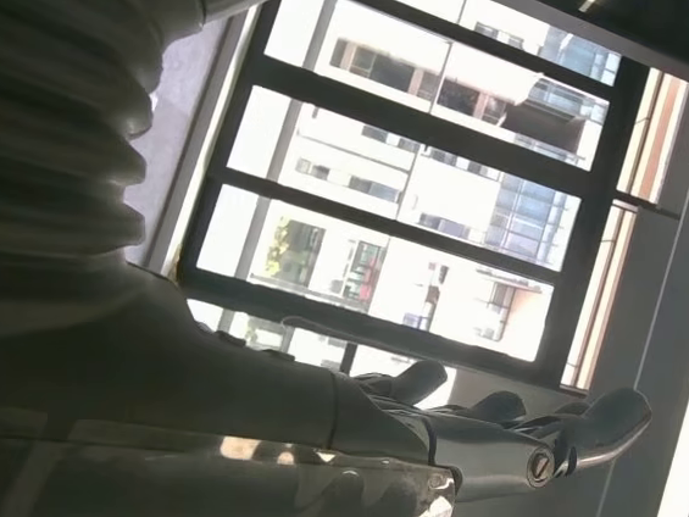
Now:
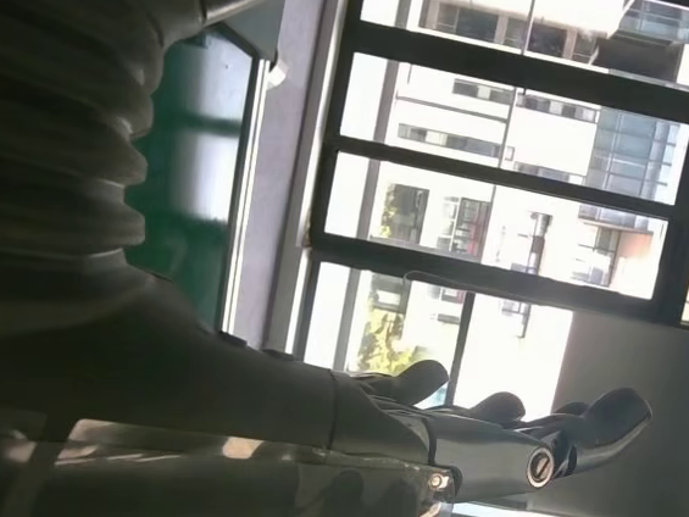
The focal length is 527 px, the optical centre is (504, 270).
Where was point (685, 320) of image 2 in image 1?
[565, 383]
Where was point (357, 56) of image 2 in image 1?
[257, 89]
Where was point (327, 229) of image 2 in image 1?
[199, 265]
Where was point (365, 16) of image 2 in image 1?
[269, 51]
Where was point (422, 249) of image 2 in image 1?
[306, 293]
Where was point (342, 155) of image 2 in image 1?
[227, 188]
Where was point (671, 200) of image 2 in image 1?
[558, 267]
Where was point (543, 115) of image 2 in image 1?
[449, 168]
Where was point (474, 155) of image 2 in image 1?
[376, 200]
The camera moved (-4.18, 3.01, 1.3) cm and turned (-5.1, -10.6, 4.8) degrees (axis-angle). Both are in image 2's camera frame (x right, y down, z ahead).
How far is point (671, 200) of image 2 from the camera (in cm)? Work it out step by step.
Same point in image 1: (558, 267)
Lens distortion: small
With the camera's turn undone = (558, 267) rotated by (5.1, 10.6, -4.8) degrees = (658, 210)
Parallax in x = 658 - 671 = -13 px
Pixels from centre = 658 - 504 = 154 px
Depth = (focal length × move right - pixels from centre × move ahead) / parallax = (527 × (-4.18) - 154 × 1.3) / (-13) = (-2202.86 - 200.2) / (-13) = -2403.06 / (-13) = 184.9 cm
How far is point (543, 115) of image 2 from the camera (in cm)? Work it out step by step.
Same point in image 1: (449, 168)
Lens distortion: small
With the camera's turn undone = (449, 168) rotated by (5.1, 10.6, -4.8) degrees = (536, 120)
Parallax in x = 536 - 543 = -7 px, too small to triangulate
Estimated depth ≈ 188.7 cm
